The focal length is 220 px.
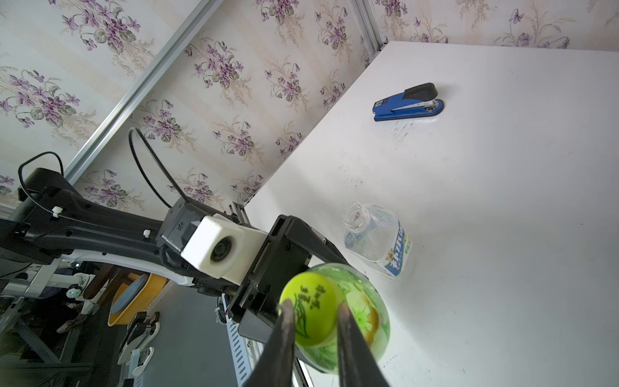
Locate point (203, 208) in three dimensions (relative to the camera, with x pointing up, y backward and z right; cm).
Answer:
(-1.4, -20.7, -10.3)

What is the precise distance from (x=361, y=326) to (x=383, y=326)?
22mm

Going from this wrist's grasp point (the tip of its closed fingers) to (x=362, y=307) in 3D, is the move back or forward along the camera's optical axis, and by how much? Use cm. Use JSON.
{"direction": "forward", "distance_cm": 3.4}

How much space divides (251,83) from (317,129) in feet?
0.769

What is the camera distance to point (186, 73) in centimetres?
56.4

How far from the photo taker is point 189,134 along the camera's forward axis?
0.632 meters

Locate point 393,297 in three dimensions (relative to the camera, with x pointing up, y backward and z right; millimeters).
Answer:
(-162, -358, 134)

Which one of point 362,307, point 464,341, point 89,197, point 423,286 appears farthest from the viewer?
point 89,197

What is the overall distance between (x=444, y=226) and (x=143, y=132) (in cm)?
73.1

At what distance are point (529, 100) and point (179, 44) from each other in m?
0.721

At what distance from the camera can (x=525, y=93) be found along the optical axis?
38.9 centimetres

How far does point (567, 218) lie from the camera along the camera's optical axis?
0.286 metres

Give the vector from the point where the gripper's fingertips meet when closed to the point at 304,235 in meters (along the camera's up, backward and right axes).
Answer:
(0.014, -0.102, -0.007)

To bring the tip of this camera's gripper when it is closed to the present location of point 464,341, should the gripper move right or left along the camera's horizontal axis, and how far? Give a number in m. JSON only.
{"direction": "right", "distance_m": 0.202}

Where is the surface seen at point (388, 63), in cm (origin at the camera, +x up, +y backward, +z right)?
(36.0, -65.2, 23.1)

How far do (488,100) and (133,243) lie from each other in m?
0.633

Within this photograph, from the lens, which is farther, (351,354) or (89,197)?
(89,197)

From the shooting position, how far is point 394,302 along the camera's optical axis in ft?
1.162

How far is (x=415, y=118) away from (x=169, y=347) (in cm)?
86.5

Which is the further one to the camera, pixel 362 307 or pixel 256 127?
pixel 256 127

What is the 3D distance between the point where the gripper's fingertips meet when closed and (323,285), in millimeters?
13

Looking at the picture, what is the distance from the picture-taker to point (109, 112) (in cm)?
52.1

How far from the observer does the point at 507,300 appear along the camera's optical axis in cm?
28.2

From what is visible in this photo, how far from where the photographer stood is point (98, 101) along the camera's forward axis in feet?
1.653

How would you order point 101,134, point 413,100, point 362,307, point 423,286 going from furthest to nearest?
point 101,134 → point 413,100 → point 423,286 → point 362,307

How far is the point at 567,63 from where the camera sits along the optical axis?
0.373 metres

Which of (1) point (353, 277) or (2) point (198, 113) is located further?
(2) point (198, 113)
